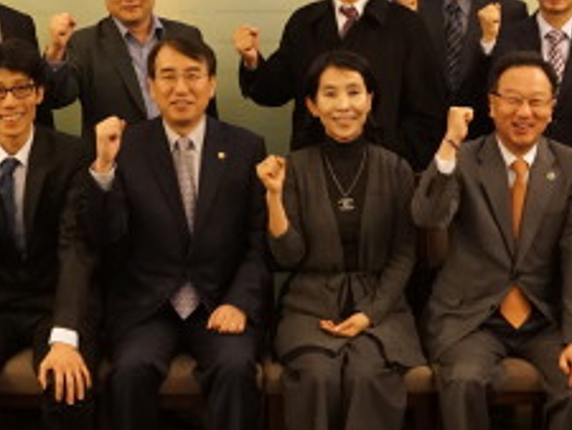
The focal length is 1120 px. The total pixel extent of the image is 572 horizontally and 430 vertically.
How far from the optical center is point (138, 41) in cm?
374

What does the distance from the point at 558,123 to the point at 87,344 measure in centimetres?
171

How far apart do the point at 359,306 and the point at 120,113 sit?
1.08 meters

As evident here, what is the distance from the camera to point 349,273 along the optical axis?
3.29 m

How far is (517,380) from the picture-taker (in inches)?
125

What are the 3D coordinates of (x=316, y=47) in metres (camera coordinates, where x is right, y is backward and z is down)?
(0.10, -3.83, -0.58)

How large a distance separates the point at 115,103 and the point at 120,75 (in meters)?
0.10

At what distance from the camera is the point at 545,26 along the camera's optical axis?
149 inches

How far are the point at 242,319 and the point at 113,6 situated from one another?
1.20 metres

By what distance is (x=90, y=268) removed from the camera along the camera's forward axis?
10.5 feet

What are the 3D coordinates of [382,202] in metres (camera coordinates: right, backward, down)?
(0.28, -3.25, -0.04)

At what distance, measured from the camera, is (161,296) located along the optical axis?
3.26 metres

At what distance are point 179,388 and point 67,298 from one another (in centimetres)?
40

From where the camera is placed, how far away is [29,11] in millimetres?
4329

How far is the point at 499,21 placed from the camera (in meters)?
3.72

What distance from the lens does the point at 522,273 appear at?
326 cm

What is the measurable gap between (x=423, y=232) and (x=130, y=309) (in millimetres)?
958

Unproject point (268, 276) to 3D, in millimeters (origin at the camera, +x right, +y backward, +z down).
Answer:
(-55, -3345, 179)
